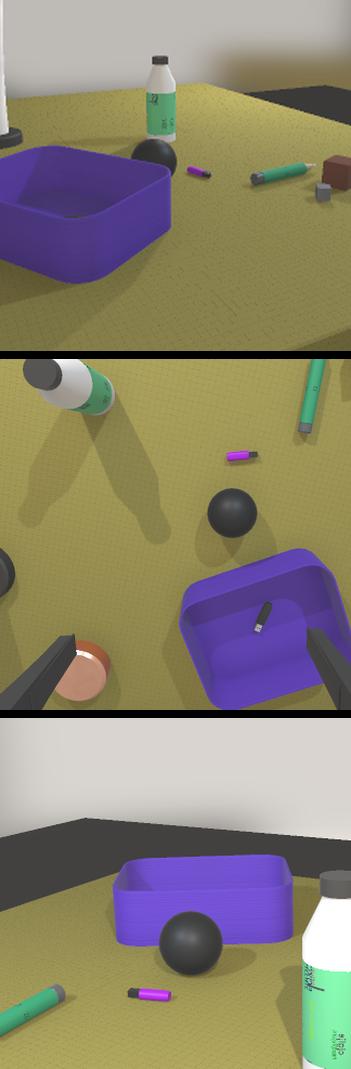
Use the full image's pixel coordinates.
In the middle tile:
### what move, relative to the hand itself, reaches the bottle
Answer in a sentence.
To touch the bottle, the robot must shift its gripper 12.8 centimeters left, 15.0 centimeters up and 21.4 centimeters forward.

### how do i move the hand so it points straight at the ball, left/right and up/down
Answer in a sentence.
The horizontal and vertical correction to target the ball is 3.8 centimeters right and 0.9 centimeters up.

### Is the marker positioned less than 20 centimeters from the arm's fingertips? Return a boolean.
false

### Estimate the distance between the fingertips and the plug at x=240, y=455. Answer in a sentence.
Measured at the fingertips, my distance to the plug at x=240, y=455 is 34.7 centimeters.

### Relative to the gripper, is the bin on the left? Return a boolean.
false

